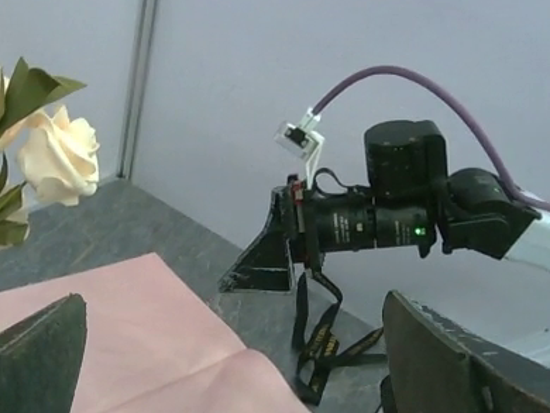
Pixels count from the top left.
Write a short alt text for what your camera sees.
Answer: A black and white robot arm with a purple cable reaches in from the right, above pink sheet material and near a pale flower.
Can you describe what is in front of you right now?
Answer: I see a cream-coloured rose with green leaves at the left, a pink sheet on a grey surface, and another robot arm with a black gripper and a dangling black strap, with pale walls behind and my own dark gripper fingers at the lower edges.
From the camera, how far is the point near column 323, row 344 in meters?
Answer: Roughly 0.914 m
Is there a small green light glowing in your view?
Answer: Yes, there is.
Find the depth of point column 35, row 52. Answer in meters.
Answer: Roughly 0.907 m
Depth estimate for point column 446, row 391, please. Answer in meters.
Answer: Roughly 0.104 m
